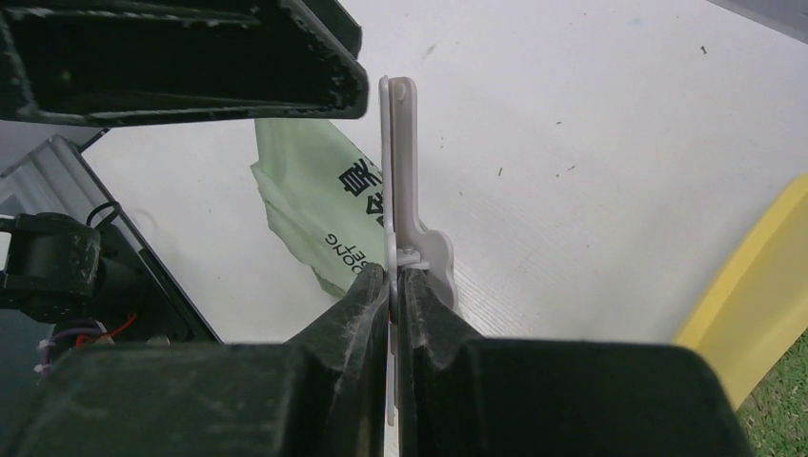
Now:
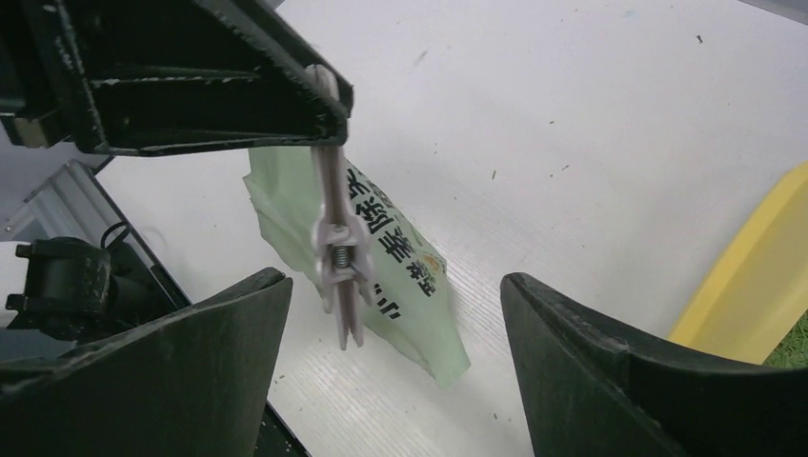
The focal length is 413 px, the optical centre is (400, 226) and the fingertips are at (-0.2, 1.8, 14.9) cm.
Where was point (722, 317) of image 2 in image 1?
[731, 321]
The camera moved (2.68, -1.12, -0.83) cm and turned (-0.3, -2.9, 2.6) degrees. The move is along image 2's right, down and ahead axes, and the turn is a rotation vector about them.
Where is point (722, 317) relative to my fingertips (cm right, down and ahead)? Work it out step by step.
Match in image 1: (731, 321)
Lens distortion: small
With the camera's turn undone = (731, 321) rotated by (0.3, 2.9, -2.6) degrees = (771, 307)
Shift in x = 771 − 722 = 49 px
Pixels from centre = 771 − 400 = 371 px
Depth = (focal length × move right − pixels from centre × move ahead) / shift = (413 × 2.68 − 371 × (-0.83)) / 49 = (1106.84 − (-307.93)) / 49 = 1414.77 / 49 = 28.9 cm
Right of the camera ≈ 22.9 cm
Down from the camera ≈ 6.5 cm
Offset = (right, down, depth) − fingertips = (22.9, 6.5, 28.9) − (-0.2, 1.8, 14.9) = (23.1, 4.7, 14.0) cm
Would closing now pinch that exact spot? no
